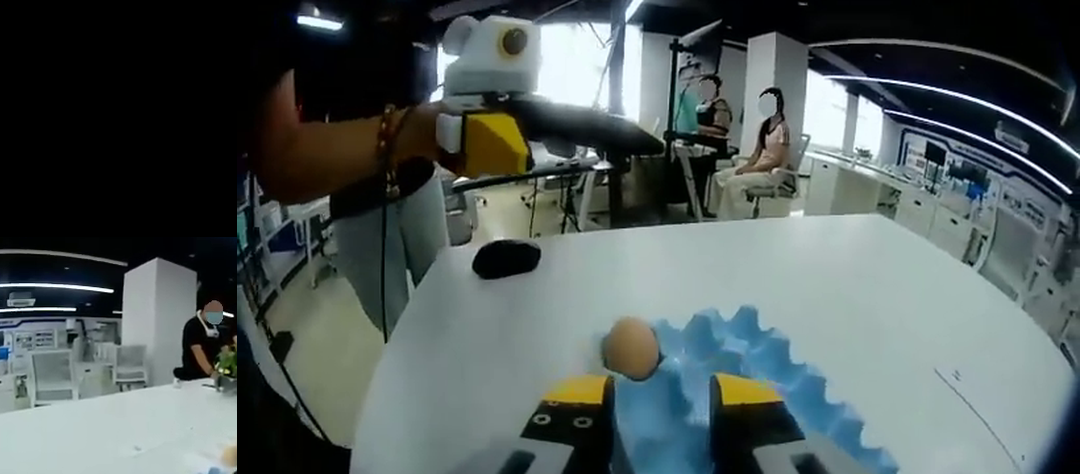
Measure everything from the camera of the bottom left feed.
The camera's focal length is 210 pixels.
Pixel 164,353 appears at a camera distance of 352 cm.
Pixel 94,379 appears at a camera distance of 271 cm.
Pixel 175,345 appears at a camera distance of 361 cm.
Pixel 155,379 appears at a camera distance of 345 cm.
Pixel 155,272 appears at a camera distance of 347 cm.
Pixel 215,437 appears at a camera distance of 50 cm.
